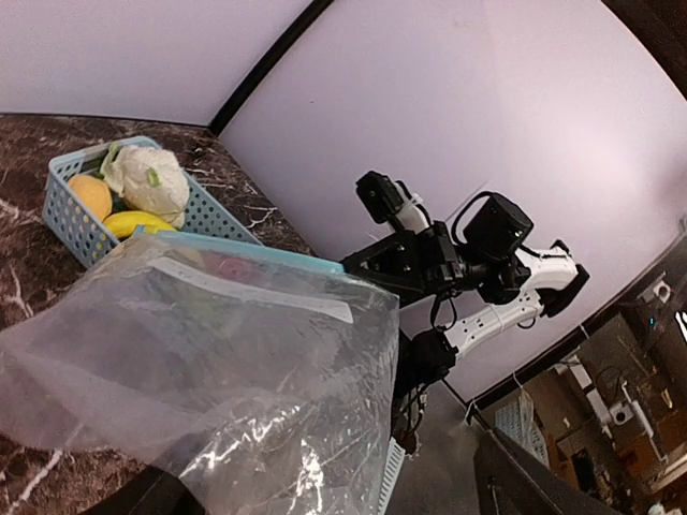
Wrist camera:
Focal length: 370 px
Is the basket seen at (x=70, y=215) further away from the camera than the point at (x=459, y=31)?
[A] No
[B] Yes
A
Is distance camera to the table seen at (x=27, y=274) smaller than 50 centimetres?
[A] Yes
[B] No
A
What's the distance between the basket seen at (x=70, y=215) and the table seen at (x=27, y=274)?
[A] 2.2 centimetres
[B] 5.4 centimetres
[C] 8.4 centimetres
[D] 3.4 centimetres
C
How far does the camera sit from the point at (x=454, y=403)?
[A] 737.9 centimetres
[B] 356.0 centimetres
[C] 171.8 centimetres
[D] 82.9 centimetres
D
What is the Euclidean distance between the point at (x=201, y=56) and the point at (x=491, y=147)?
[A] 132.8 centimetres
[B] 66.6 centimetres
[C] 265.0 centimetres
B
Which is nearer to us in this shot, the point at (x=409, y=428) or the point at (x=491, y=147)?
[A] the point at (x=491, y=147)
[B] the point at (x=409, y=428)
B
